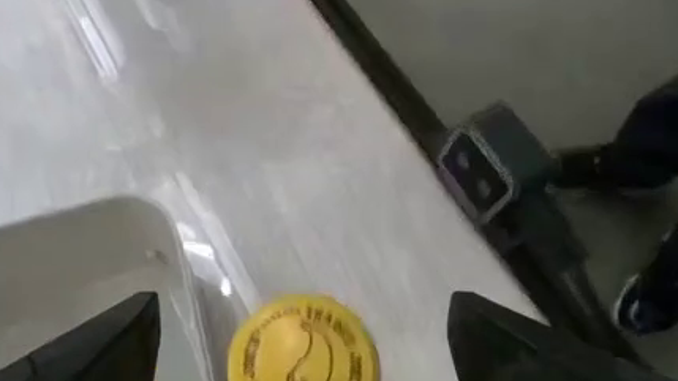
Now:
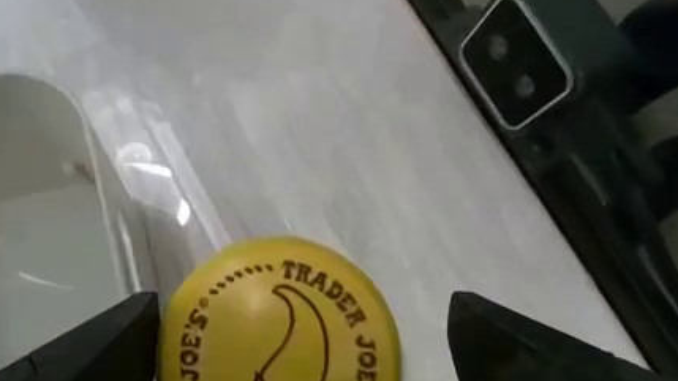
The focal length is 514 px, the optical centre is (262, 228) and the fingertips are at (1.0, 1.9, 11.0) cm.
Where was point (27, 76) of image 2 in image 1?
[134, 195]
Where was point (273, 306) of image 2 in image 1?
[299, 334]
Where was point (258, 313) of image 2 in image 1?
[290, 338]
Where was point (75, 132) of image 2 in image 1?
[160, 230]
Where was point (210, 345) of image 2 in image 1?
[262, 356]
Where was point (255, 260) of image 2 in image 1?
[288, 305]
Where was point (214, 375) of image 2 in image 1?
[263, 374]
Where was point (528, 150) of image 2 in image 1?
[496, 234]
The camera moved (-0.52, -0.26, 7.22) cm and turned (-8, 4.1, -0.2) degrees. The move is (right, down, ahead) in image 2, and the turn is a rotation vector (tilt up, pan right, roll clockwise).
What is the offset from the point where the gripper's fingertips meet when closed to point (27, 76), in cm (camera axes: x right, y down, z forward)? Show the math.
Same point in image 1: (134, 195)
Lens distortion: small
Without the rotation = (134, 195) rotated by (8, -4.1, 0.2) degrees = (91, 120)
Parallax in x = 91 - 27 = 64 px
Pixels from centre = 91 - 262 = -171 px
Depth = (focal length * move right - pixels from centre * move ahead) / parallax = (514 * (-0.52) - (-171) * 7.22) / 64 = (-267.28 - (-1234.62)) / 64 = 967.34 / 64 = 15.1 cm
Right of the camera = (x - centre x) * depth / focal length = (27 - 262) * 15.1 / 514 = -6.9 cm
Down from the camera = (y - centre y) * depth / focal length = (76 - 228) * 15.1 / 514 = -4.5 cm
Offset = (right, down, depth) - fingertips = (-6.9, -4.5, 15.1) - (1.0, 1.9, 11.0) = (-7.9, -6.4, 4.1) cm
Between the fingers? no
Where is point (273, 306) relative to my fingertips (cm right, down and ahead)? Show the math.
Same point in image 1: (299, 334)
Lens distortion: small
Without the rotation = (299, 334) rotated by (8, -4.1, 0.2) degrees = (262, 261)
Parallax in y = 261 - 306 = -45 px
Pixels from centre = 261 - 228 = 33 px
Depth = (focal length * move down - pixels from centre * move ahead) / parallax = (514 * (-0.26) - 33 * 7.22) / (-45) = (-133.64 - 238.26) / (-45) = -371.9 / (-45) = 8.3 cm
Right of the camera = (x - centre x) * depth / focal length = (273 - 262) * 8.3 / 514 = 0.2 cm
Down from the camera = (y - centre y) * depth / focal length = (306 - 228) * 8.3 / 514 = 1.3 cm
Offset = (right, down, depth) - fingertips = (0.2, 1.3, 8.3) - (1.0, 1.9, 11.0) = (-0.8, -0.6, -2.7) cm
Between the fingers? maybe
